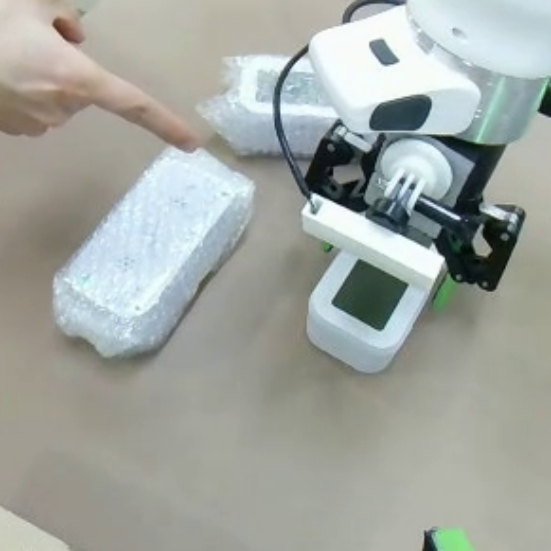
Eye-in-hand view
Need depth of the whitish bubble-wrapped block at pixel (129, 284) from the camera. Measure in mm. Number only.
472
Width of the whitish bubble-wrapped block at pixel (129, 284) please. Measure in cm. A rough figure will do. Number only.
9
